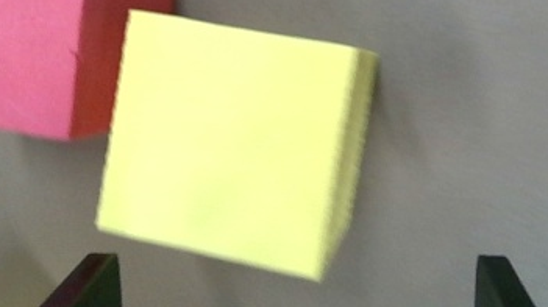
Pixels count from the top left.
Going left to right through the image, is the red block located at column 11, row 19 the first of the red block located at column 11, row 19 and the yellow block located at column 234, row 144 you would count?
yes

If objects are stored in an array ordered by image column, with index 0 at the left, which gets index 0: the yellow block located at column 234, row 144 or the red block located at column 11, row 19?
the red block

